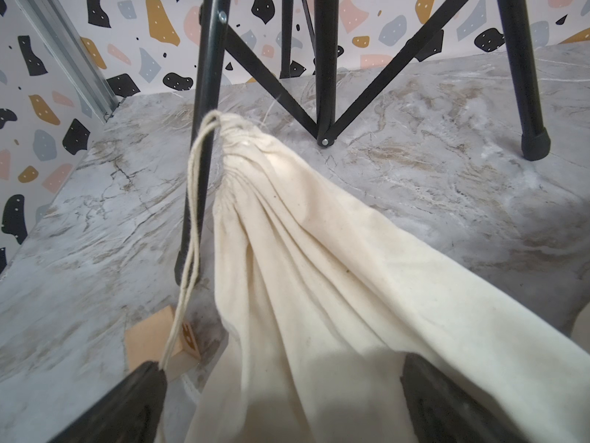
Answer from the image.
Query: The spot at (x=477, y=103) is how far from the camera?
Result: 306 millimetres.
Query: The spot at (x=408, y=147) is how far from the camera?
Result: 268 millimetres.
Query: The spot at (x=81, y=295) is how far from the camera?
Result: 194 millimetres.
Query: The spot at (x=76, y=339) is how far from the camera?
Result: 173 millimetres.
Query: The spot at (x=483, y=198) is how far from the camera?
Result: 220 millimetres.
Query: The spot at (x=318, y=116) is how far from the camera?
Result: 252 millimetres.
